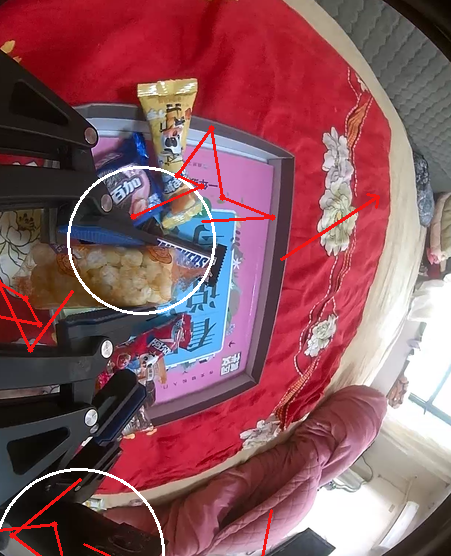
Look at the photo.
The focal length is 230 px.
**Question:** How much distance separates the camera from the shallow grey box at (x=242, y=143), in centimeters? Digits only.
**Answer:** 19.1

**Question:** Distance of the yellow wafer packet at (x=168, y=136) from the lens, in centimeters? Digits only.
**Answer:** 12.9

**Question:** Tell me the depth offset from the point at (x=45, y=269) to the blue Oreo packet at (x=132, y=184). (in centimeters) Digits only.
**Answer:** 4.7

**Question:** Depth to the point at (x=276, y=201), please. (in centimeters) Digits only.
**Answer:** 24.1

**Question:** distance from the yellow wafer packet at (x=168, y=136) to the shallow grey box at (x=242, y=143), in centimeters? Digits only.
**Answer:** 8.9

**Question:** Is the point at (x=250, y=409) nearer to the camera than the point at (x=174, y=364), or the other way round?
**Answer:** point at (x=174, y=364)

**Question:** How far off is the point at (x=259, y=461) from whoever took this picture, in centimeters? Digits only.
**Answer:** 52.5

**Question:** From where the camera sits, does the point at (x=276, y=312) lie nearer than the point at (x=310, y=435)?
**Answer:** yes

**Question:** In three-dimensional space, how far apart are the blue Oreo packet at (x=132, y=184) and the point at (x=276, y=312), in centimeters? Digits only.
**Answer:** 20.9

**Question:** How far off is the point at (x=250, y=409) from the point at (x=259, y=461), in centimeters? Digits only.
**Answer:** 36.6

